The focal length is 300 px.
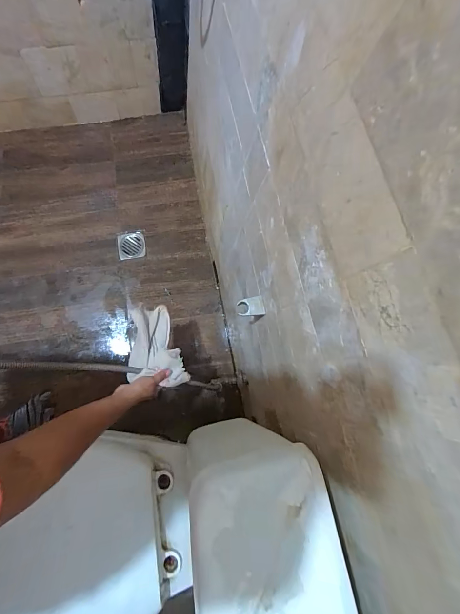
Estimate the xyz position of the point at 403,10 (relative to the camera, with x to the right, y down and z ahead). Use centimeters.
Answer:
(11.7, -20.5, 19.2)

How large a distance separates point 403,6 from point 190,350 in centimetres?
105.0

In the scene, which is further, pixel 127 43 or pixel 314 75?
pixel 127 43

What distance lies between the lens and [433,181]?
20.8cm

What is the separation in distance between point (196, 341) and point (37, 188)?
37.21 inches

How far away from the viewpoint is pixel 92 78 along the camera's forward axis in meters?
0.990

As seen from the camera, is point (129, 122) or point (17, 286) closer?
point (17, 286)

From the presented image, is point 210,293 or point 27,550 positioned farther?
point 210,293

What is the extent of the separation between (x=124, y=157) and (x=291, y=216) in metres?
1.097

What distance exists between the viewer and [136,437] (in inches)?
29.31

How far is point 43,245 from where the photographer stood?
1087mm

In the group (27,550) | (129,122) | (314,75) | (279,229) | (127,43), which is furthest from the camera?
(129,122)

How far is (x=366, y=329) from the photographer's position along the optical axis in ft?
1.048

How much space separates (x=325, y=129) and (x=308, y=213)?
99mm

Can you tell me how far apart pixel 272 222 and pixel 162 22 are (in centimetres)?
96.2

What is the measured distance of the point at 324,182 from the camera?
0.322 meters

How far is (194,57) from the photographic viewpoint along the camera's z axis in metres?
0.972

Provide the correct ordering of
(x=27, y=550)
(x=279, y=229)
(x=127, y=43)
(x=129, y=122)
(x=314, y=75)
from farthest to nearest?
(x=129, y=122)
(x=127, y=43)
(x=27, y=550)
(x=279, y=229)
(x=314, y=75)

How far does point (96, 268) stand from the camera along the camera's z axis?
43.33 inches

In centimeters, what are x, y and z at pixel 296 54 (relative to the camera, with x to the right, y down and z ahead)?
(7.8, -30.6, 32.6)

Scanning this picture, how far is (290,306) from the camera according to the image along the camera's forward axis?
0.499m

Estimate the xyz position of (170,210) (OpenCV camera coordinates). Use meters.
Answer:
(-0.268, -0.437, 1.204)

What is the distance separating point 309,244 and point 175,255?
851 millimetres
